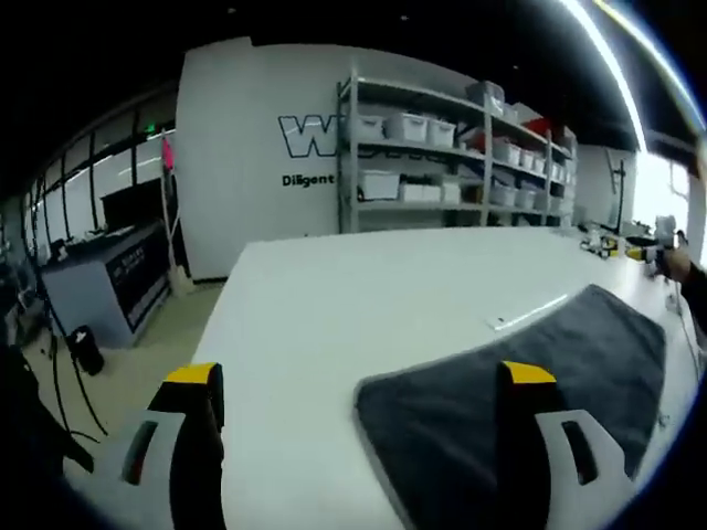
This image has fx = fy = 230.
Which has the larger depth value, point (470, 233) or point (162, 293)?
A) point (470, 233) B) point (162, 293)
B) point (162, 293)
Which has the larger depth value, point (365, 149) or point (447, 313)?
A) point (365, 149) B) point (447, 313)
A) point (365, 149)
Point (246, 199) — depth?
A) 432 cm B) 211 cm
B) 211 cm
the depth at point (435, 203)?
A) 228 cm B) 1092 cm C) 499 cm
A) 228 cm
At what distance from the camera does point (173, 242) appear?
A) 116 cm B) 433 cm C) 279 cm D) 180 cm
D) 180 cm
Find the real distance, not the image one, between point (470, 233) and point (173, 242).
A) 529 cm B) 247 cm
B) 247 cm
